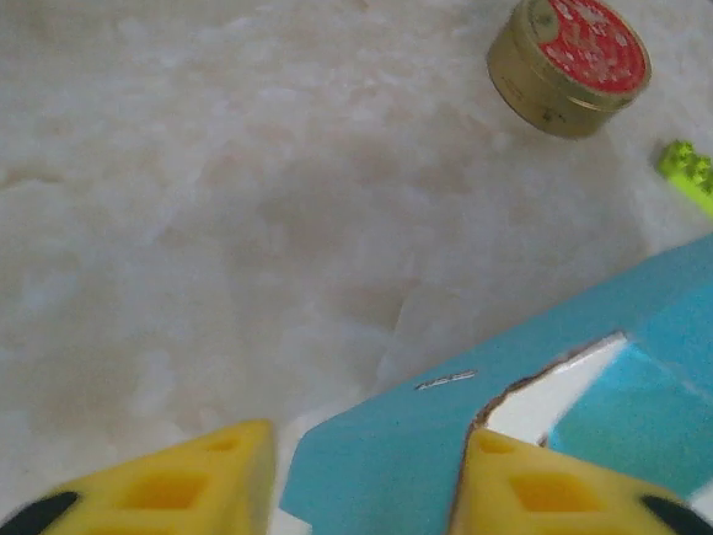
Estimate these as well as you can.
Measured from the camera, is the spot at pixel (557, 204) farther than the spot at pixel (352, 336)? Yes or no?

Yes

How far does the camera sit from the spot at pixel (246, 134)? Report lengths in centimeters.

About 24.8 cm

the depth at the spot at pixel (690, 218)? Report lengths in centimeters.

About 32.7 cm

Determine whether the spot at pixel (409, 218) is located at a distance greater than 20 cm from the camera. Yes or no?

Yes

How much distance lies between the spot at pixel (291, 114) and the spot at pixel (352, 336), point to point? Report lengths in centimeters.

About 12.5 cm

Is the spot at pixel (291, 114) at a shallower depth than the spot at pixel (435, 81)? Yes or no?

Yes

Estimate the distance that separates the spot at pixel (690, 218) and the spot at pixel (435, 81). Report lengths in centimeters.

About 19.7 cm

